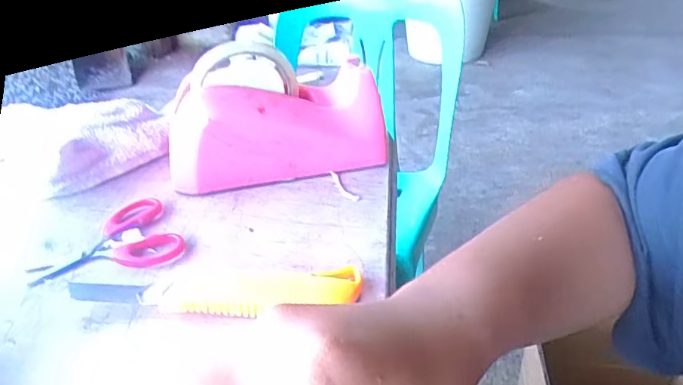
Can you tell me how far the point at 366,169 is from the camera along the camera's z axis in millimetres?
493

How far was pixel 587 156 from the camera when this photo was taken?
7.121ft

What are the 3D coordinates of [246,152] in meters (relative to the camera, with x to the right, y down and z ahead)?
(-0.081, -0.034, 0.459)

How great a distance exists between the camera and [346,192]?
1.538 feet

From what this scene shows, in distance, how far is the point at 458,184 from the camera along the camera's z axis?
1740mm

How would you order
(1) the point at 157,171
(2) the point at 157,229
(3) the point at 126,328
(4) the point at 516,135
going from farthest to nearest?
(4) the point at 516,135 → (1) the point at 157,171 → (2) the point at 157,229 → (3) the point at 126,328

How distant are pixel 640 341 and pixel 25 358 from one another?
0.37 m

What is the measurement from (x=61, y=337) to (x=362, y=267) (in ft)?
0.67

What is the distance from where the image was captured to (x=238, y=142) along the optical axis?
45.2 centimetres

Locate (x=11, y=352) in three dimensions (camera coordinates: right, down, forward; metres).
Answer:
(-0.207, 0.101, 0.336)

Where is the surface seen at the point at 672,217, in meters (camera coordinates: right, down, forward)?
(0.168, 0.012, 0.272)

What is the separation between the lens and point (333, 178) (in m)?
0.48

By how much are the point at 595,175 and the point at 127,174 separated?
403 millimetres

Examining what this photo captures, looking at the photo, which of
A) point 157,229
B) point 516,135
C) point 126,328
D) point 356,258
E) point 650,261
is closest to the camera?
point 650,261

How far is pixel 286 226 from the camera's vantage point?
1.401ft

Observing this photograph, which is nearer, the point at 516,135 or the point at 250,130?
the point at 250,130

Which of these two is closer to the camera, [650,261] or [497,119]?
[650,261]

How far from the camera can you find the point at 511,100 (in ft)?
7.77

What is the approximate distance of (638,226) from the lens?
0.960 feet

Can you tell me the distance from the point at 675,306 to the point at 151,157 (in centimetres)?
44.2

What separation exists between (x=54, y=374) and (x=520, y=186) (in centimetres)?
169.5

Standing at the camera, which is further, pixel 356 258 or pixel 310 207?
pixel 310 207
